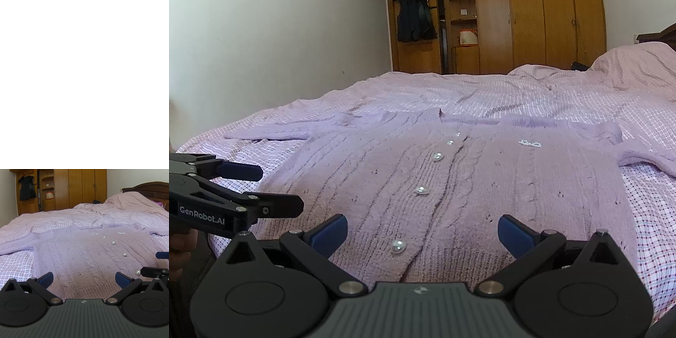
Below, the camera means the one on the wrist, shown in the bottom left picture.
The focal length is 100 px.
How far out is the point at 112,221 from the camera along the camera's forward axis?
0.640 m

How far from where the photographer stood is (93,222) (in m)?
0.615

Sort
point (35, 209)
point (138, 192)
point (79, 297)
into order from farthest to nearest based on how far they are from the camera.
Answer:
point (35, 209) → point (138, 192) → point (79, 297)

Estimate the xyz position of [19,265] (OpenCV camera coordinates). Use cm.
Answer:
(-17.9, 3.4, 22.1)

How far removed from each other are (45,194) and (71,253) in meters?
3.484

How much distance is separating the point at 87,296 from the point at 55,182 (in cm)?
319.2

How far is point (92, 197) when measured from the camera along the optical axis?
283.3 cm

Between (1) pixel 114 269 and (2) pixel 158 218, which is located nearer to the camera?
(1) pixel 114 269

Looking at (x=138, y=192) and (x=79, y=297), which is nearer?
(x=79, y=297)

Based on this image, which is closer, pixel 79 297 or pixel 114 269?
pixel 79 297

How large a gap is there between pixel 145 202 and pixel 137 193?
0.905ft

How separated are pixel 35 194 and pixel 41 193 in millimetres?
281

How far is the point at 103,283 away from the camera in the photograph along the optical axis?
0.189 m

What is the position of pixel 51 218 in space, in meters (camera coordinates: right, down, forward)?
(-0.306, -0.325, 0.816)

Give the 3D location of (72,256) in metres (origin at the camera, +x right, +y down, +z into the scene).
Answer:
(-0.032, 0.008, 0.252)

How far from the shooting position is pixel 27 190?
2.282 meters

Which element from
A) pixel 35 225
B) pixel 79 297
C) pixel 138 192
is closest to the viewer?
pixel 79 297

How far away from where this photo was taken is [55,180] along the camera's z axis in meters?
2.229

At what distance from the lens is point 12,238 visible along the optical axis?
1.303 ft

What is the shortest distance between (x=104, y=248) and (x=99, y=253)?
31 millimetres

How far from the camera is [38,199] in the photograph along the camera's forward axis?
2692mm

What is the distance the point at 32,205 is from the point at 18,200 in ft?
2.365

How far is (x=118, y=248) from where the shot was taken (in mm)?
284
